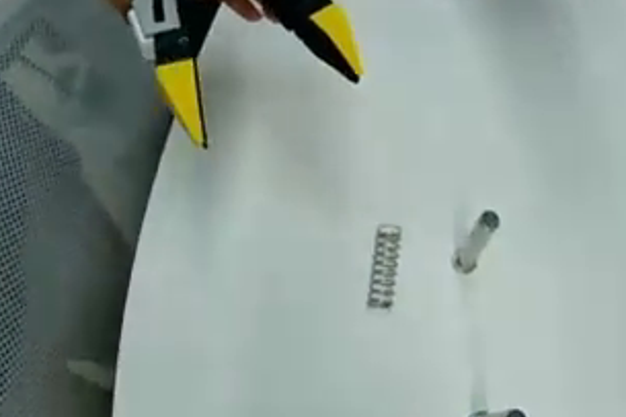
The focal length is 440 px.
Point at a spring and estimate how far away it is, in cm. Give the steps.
Pixel: (388, 235)
Endpoints: (379, 306), (389, 224)
Size in pixels = √((389 − 379)² + (306 − 224)²) = 83 px
Actual size ≈ 5.4 cm
Distance from the camera = focal length × actual size ÷ size in pixels = 440 × 5.4 ÷ 83 = 28.6 cm
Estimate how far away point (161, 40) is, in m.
0.185
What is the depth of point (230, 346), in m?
0.249
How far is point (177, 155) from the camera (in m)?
0.301
